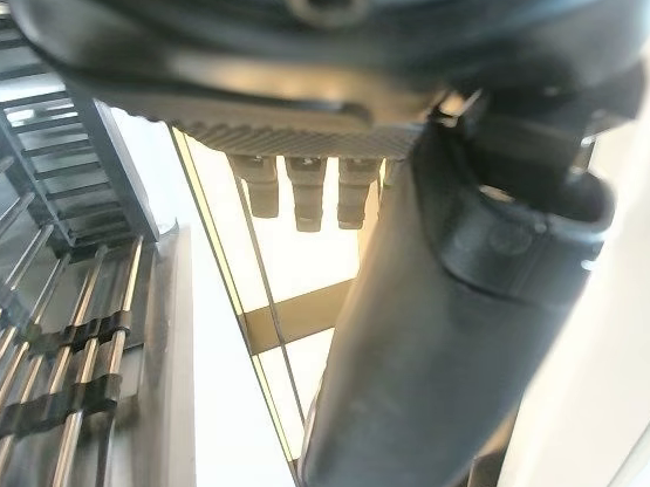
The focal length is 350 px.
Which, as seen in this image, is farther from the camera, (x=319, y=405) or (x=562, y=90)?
(x=319, y=405)

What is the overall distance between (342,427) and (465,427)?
0.092ft

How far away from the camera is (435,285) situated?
0.190ft

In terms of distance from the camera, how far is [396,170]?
0.078 meters

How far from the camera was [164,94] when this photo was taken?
0.063 metres

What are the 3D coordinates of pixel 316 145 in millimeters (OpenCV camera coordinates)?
(-2, -22, 81)

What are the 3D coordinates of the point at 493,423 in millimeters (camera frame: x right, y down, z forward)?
(35, 38, 71)

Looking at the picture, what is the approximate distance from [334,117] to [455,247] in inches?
1.23

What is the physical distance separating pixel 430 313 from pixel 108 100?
0.222 feet

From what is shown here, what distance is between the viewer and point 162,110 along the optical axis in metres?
0.067

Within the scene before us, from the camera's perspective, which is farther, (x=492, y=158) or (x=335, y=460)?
(x=335, y=460)

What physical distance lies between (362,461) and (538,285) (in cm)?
6.0

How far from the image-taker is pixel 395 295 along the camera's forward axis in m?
0.064

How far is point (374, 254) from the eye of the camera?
0.064 meters

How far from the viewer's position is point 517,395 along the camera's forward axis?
6.9cm

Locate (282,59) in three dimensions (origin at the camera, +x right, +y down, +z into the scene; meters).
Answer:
(-0.007, -0.028, 0.056)

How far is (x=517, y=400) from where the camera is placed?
70 mm

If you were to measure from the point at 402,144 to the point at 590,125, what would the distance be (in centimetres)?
3.2

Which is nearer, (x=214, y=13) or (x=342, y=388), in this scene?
(x=214, y=13)

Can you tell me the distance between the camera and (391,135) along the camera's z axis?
0.068m
